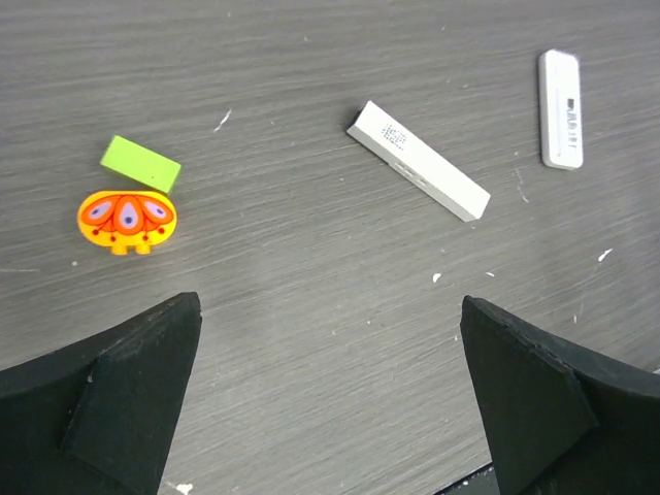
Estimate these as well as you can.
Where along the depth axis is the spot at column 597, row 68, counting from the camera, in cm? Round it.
54 centimetres
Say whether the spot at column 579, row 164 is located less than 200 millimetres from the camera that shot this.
No
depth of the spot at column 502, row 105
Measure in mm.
479 millimetres
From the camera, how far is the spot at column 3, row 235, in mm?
315 millimetres
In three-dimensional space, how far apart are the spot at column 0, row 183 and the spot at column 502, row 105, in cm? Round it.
46 centimetres
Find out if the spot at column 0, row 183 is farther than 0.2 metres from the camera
Yes
